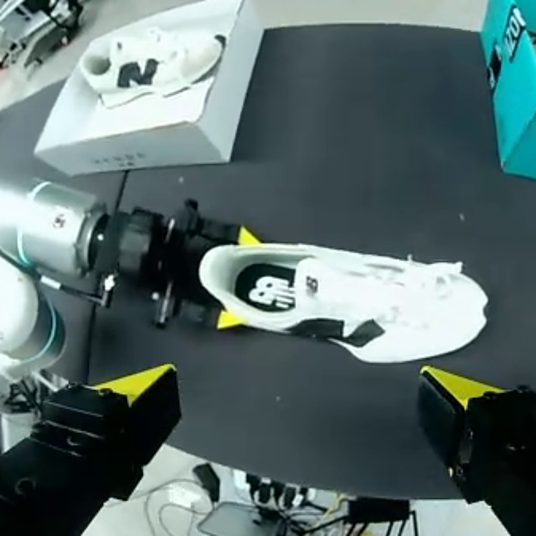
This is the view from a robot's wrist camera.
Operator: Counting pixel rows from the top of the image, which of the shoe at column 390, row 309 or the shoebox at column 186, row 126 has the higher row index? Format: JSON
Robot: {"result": "the shoe"}
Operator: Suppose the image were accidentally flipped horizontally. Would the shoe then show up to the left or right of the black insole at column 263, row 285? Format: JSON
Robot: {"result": "left"}
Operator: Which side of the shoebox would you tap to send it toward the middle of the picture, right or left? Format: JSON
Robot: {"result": "left"}
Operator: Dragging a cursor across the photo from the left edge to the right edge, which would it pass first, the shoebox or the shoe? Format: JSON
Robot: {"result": "the shoebox"}
